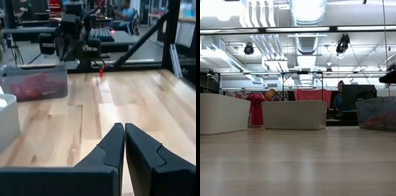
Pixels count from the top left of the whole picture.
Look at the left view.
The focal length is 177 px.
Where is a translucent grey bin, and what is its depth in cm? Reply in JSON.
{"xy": [56, 90], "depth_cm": 52.9}
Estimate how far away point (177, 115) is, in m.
0.440
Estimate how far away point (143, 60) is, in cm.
85.3
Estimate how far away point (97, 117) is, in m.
0.441
